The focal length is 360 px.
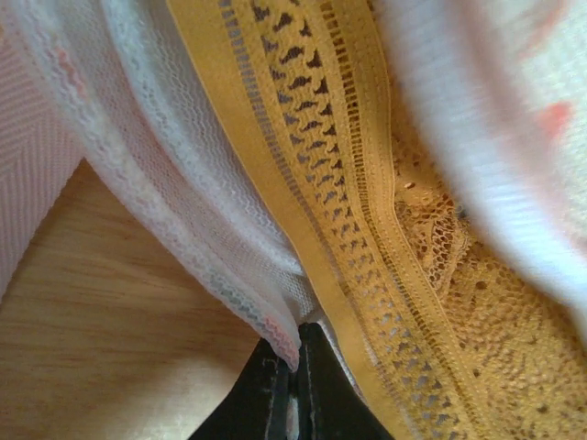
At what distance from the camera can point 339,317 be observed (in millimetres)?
102

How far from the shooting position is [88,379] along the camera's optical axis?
0.084 m

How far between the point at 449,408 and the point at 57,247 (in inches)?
4.64

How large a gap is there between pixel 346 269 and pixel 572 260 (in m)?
0.081

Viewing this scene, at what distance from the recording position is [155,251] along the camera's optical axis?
0.092m

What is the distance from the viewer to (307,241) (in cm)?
9.9

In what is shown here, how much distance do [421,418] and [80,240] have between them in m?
0.110

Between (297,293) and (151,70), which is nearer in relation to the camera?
(151,70)

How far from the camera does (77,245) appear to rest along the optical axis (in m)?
0.083

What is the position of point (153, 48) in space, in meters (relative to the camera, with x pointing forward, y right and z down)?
(0.077, -0.030, -0.037)

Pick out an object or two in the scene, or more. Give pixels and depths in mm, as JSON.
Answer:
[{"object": "bra", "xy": [367, 230], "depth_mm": 104}]

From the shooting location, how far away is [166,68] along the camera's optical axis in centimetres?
8.0

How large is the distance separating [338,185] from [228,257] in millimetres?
37

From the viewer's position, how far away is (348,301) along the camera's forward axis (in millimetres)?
101

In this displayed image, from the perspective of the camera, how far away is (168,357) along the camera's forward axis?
0.309 feet

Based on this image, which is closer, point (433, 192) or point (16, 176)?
point (16, 176)

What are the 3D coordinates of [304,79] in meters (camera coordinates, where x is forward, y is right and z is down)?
(0.092, 0.004, -0.035)
